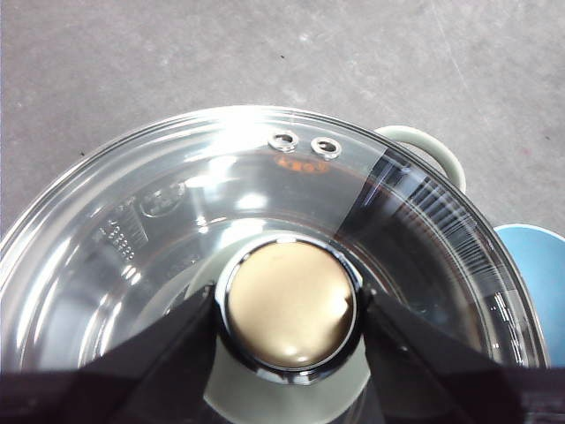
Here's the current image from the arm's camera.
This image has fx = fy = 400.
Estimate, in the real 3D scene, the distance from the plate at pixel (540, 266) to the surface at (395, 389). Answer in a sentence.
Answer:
The distance is about 0.283 m.
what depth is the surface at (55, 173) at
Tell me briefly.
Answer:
Estimated at 0.344 m.
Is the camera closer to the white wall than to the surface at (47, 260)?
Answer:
This photo doesn't show any white wall.
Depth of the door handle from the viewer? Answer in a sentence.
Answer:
I don't see any door handle in this image.
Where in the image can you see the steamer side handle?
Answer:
(433, 150)
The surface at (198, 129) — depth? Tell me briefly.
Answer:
Looks like 0.215 m.
